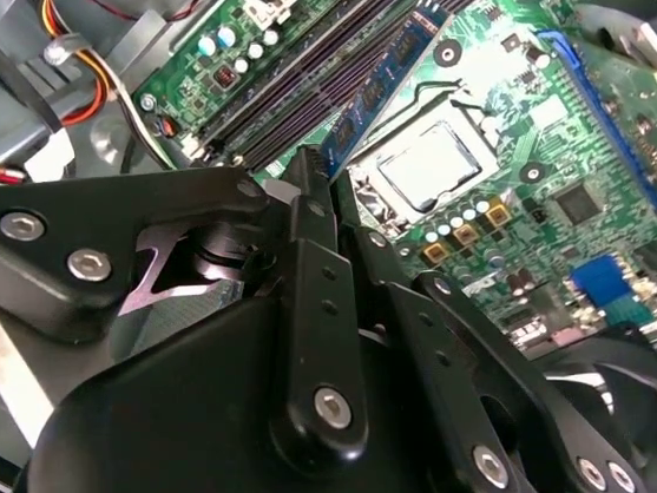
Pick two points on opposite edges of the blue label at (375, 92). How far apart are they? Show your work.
Physical span ≈ 5.8 cm
Endpoints: (328, 162), (436, 3)
Apparent span = √((436 - 328)² + (162 - 3)²) = 192 px
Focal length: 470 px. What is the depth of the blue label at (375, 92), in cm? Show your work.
Depth = focal length · physical span / apparent span = 470 · 5.8 / 192 = 14.2 cm
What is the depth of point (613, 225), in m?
0.238
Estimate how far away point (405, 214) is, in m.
0.240
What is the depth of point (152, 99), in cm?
22.4
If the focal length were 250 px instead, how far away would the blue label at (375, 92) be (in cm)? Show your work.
Depth = focal length · physical span / apparent span = 250 · 5.8 / 192 = 7.6 cm
